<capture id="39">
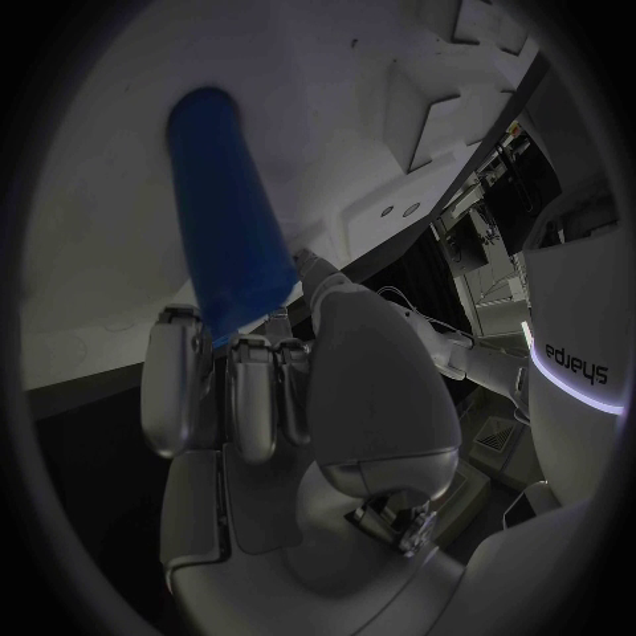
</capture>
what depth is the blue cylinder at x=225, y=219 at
21 mm
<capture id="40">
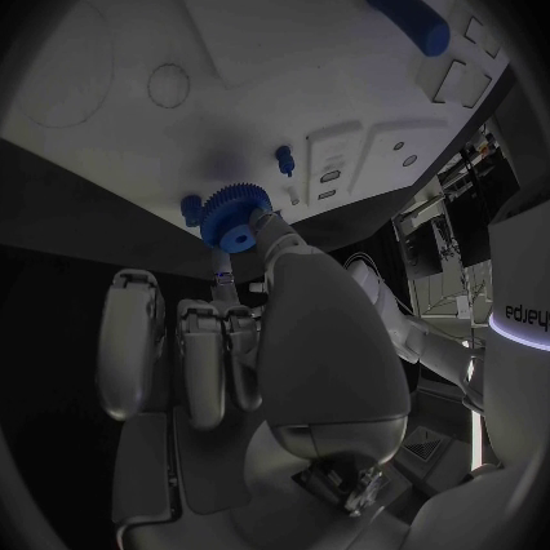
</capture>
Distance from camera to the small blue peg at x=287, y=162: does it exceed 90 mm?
yes
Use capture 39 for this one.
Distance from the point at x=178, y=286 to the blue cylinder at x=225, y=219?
103 mm
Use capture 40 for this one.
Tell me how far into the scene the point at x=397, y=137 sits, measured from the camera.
133 mm
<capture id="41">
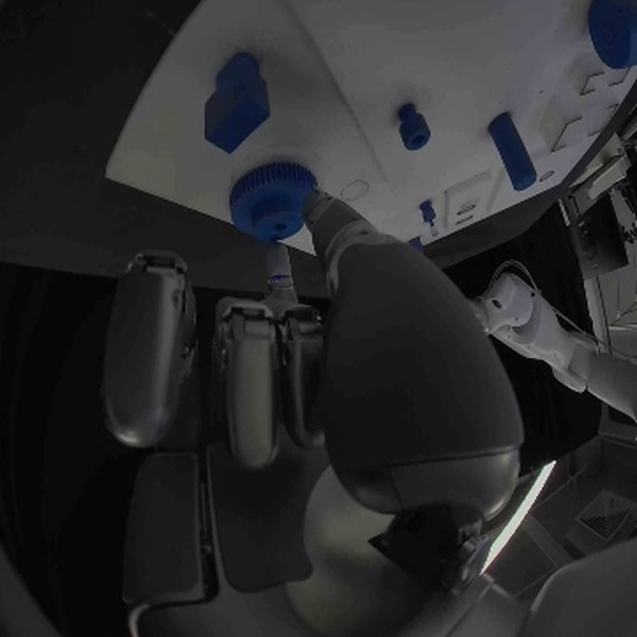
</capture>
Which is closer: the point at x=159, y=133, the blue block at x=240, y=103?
the blue block at x=240, y=103
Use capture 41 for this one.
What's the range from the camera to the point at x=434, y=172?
140 mm
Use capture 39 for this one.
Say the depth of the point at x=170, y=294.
92 mm
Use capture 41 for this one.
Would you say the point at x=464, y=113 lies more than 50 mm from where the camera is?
yes
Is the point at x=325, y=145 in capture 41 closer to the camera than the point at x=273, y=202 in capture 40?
yes
